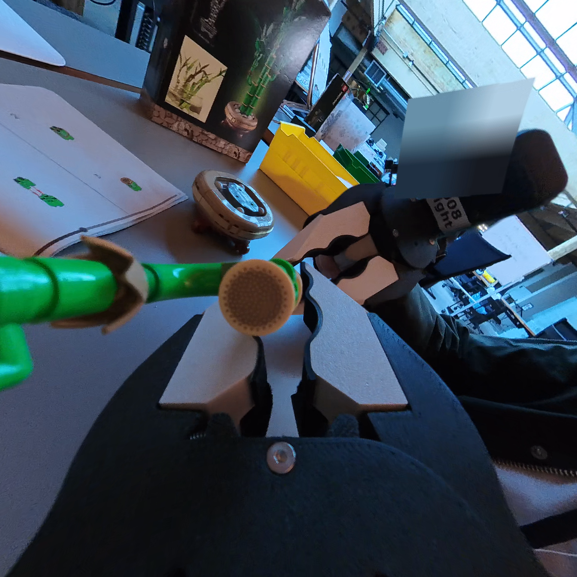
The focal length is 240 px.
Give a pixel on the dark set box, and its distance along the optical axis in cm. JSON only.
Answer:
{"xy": [224, 68], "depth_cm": 36.0}

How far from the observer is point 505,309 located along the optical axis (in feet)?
12.108

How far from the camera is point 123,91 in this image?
37.4 cm

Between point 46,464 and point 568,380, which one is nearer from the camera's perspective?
point 46,464

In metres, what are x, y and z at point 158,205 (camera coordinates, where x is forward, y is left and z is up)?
(0.270, 0.144, 0.093)

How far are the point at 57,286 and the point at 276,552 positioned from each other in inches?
2.26

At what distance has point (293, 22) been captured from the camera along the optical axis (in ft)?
1.174

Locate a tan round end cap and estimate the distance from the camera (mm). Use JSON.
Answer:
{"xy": [256, 296], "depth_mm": 66}

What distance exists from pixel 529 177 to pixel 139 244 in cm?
28.6

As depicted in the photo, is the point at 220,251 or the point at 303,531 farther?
the point at 220,251

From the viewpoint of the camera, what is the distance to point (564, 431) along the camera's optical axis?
0.827ft

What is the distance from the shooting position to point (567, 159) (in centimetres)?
427.2

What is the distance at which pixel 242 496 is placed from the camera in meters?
0.045

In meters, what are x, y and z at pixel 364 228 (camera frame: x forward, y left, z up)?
(0.186, -0.058, 0.046)

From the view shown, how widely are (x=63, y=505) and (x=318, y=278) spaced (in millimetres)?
103

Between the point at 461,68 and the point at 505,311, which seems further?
the point at 461,68

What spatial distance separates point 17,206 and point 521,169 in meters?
0.313

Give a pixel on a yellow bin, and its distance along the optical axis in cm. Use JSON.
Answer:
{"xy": [299, 175], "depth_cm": 52.6}

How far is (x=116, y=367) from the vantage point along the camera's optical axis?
0.155 meters

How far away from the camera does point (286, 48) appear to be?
38.0cm

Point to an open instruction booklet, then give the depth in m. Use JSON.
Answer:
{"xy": [62, 175], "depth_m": 0.209}

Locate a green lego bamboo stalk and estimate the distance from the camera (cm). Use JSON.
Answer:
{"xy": [78, 287], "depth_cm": 4.5}
